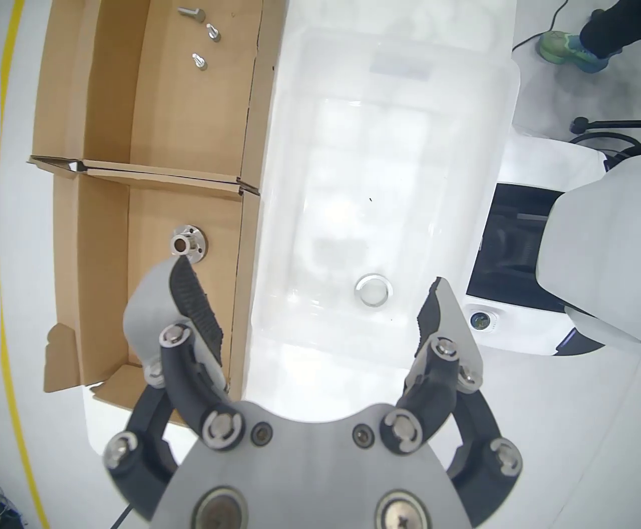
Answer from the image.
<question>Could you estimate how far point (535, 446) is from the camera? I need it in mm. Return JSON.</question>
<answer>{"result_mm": 1003}</answer>
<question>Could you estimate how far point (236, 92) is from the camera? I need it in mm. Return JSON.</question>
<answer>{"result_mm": 308}</answer>
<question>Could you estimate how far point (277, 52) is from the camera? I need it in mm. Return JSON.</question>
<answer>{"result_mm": 290}</answer>
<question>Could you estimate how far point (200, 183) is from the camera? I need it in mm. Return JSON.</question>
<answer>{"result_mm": 263}</answer>
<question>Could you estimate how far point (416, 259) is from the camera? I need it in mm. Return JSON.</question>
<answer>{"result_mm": 311}</answer>
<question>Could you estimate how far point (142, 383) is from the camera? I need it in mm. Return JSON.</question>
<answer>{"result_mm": 354}</answer>
